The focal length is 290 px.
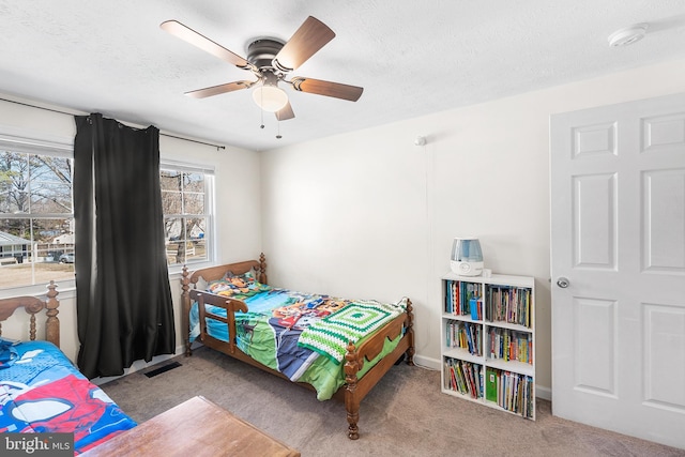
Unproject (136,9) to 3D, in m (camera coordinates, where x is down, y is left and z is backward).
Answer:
(-1.00, 0.94, -1.33)

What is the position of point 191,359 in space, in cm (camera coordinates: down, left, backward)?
(136, 158, -305)

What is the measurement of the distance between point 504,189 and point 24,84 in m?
3.62

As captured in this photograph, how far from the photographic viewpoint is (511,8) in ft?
4.55

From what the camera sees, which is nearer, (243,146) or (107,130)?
(107,130)

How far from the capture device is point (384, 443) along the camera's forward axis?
187cm

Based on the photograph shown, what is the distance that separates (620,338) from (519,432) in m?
0.89

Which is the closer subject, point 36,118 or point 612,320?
point 612,320

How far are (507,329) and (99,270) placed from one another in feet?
11.0

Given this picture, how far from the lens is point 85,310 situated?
244 centimetres

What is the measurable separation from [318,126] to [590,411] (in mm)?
3158

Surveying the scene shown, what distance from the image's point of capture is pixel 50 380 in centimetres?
166

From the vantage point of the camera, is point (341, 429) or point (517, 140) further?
point (517, 140)

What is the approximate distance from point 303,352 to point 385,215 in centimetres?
154

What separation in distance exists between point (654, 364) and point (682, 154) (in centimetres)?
127

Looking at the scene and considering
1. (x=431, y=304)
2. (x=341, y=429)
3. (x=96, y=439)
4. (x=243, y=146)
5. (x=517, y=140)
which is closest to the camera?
(x=96, y=439)

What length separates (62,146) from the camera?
2.43 metres

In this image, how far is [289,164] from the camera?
147 inches

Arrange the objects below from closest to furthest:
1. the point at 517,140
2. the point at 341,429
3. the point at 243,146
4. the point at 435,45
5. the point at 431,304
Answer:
the point at 435,45
the point at 341,429
the point at 517,140
the point at 431,304
the point at 243,146

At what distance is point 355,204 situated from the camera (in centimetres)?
321

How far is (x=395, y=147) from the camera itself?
293 centimetres

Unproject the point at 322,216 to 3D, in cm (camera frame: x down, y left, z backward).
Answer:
(-14, 24, -348)

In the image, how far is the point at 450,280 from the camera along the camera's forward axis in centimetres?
241
